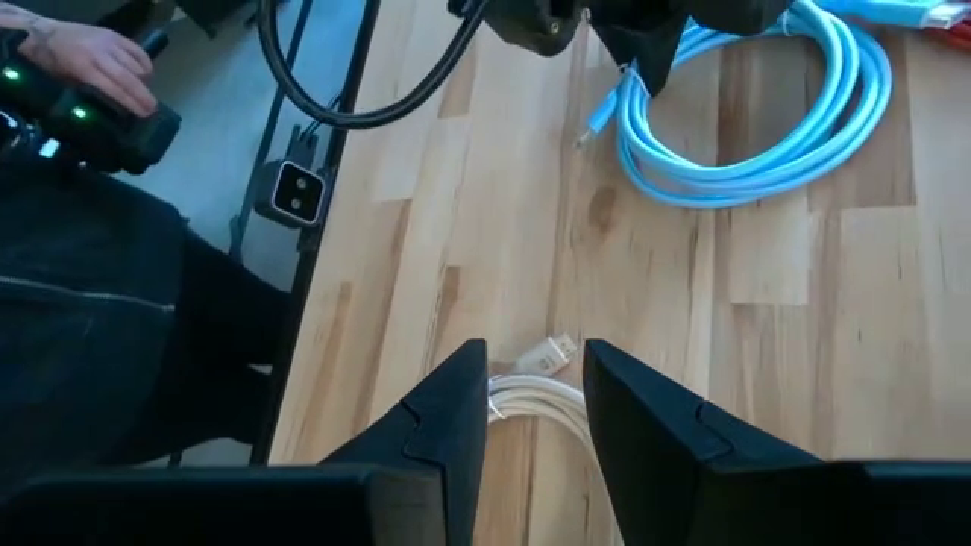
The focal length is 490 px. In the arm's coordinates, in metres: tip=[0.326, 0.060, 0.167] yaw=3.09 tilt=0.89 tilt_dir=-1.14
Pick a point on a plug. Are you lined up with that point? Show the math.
Plug: pixel (551, 355)
Going straight down, the gripper lands at: (686, 426)
Gap right in the image ≈ -0.067 m
Gap up in the image ≈ 0.042 m
Image right, in the arm's axes = (cos(yaw), sin(yaw)) = (cos(3.09), sin(3.09)) = (-0.999, 0.052)
Image up, in the arm's axes = (-sin(yaw), cos(yaw)) = (-0.052, -0.999)
Move = gap right * image right + gap up * image up = -0.067 * (-0.999, 0.052) + 0.042 * (-0.052, -0.999) = (0.065, -0.045) m
Target = tip + move = (0.326, 0.060) + (0.065, -0.045) = (0.391, 0.015) m
Length of the move = sqrt(0.065^2 + (-0.045)^2) = 0.079 m
Lined up (within 0.02 m)? 0.079 >= 0.02, so no
